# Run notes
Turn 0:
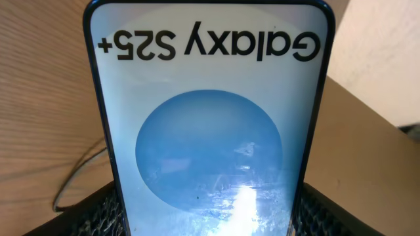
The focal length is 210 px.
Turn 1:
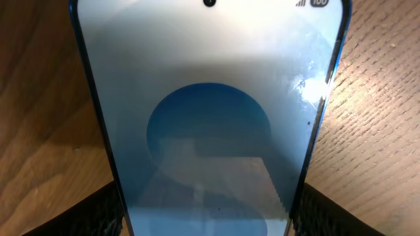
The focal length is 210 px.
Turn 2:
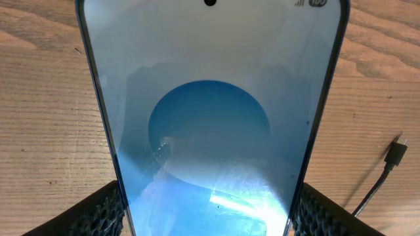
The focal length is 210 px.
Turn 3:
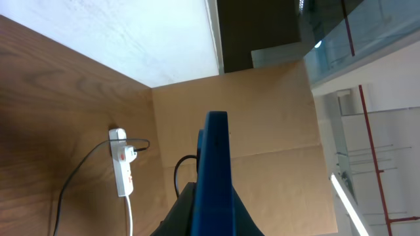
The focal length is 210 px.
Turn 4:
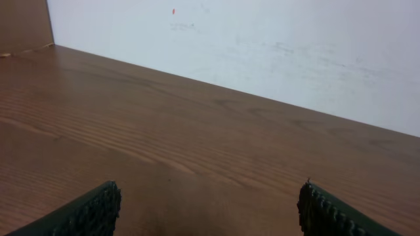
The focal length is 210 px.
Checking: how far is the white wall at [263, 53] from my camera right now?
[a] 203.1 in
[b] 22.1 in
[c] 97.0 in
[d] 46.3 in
[b] 22.1 in

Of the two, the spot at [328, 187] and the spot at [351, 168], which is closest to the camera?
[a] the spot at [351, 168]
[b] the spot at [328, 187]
[b] the spot at [328, 187]

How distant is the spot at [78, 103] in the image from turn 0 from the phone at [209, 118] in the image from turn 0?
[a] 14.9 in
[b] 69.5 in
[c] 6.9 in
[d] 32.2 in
[c] 6.9 in

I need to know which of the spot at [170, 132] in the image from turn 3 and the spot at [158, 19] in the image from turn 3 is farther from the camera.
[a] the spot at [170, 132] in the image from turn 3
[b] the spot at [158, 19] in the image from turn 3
[a] the spot at [170, 132] in the image from turn 3

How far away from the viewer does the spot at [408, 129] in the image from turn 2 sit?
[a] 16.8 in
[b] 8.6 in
[b] 8.6 in

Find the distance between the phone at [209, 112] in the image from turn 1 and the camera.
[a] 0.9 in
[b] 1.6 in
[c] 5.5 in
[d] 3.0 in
[d] 3.0 in

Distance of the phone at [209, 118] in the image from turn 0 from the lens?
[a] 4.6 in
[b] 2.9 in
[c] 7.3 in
[b] 2.9 in

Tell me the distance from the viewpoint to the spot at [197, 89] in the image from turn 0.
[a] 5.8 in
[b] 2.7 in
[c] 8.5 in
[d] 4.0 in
[b] 2.7 in

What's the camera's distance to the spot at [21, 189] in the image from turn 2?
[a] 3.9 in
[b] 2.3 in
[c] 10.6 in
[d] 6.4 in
[d] 6.4 in

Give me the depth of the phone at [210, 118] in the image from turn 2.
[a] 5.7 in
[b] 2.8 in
[b] 2.8 in

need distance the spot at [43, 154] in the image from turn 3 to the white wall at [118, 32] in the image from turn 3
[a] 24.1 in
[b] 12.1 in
[b] 12.1 in

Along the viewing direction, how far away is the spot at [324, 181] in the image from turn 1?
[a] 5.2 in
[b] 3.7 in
[a] 5.2 in

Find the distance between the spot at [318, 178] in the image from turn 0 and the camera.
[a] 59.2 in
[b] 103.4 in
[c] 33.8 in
[c] 33.8 in

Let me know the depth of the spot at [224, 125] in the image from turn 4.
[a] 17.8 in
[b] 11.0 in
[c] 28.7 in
[a] 17.8 in

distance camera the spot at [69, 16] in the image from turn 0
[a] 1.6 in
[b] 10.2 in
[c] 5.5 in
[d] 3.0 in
[c] 5.5 in

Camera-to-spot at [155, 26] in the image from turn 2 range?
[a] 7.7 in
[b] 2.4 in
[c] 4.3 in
[b] 2.4 in

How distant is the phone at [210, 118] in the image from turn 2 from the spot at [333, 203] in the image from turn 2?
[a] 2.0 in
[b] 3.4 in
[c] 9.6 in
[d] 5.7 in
[a] 2.0 in

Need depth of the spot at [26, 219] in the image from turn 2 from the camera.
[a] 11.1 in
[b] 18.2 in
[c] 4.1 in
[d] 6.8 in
[d] 6.8 in

